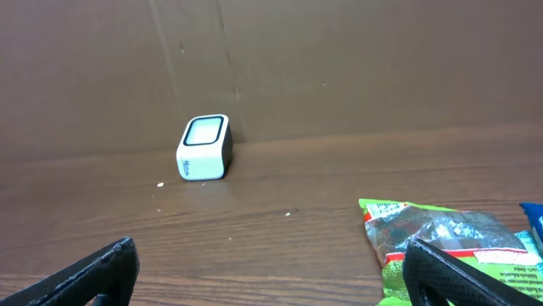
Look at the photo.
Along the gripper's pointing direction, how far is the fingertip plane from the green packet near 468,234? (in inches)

Around 5.0 in forward.

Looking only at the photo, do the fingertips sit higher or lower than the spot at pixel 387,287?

The fingertips are higher in the photo.

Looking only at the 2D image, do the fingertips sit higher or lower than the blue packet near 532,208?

The fingertips are lower in the 2D image.

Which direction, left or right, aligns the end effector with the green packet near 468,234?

Hmm, right.

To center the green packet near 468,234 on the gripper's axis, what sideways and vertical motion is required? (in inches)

It's 7.3 in to the right and 4.1 in down in the gripper's frame.

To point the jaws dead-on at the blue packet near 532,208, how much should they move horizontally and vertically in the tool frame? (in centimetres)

The in-plane displacement from the gripper axis to the blue packet near 532,208 amounts to 25.9 cm to the right and 9.1 cm down.

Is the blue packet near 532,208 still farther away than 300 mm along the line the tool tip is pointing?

nope

